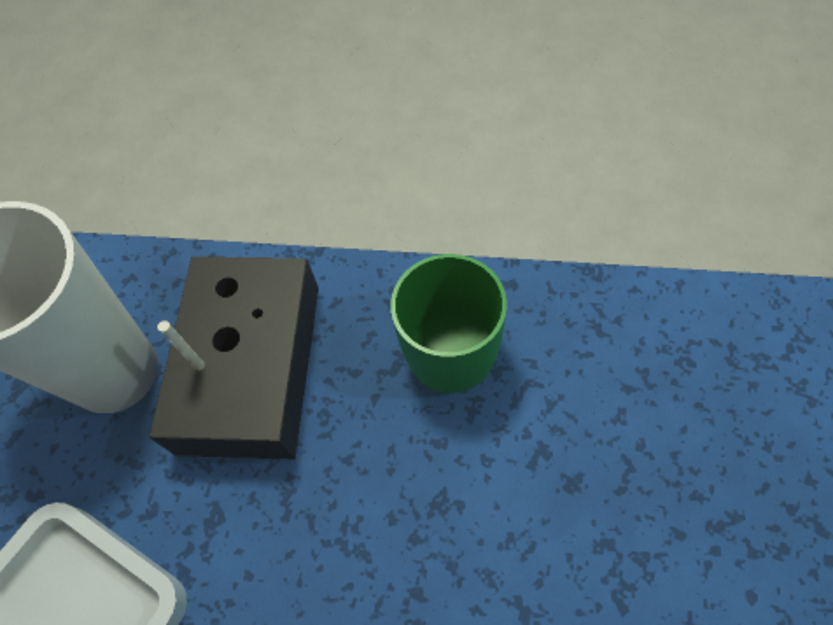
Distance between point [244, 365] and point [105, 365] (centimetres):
6.2
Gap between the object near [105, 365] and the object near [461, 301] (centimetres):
12.8
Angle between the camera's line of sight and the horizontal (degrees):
62
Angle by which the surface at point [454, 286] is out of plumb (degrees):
3
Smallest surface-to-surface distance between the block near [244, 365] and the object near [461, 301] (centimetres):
5.1
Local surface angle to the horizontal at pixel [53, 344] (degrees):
85
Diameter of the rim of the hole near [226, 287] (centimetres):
1.2
